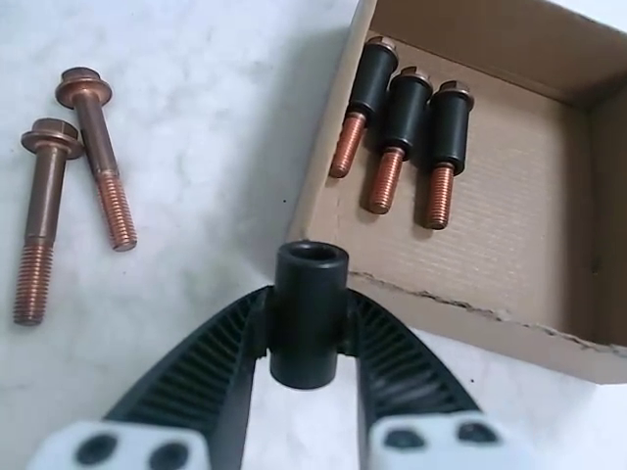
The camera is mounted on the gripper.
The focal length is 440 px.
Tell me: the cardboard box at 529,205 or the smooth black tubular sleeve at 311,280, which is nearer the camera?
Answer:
The smooth black tubular sleeve
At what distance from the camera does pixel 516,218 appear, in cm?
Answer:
~21.1 cm
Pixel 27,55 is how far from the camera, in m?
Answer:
~0.187 m
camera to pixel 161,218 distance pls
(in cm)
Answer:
~17.4 cm
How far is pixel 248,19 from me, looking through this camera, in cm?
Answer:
~22.0 cm
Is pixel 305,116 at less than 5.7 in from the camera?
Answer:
No
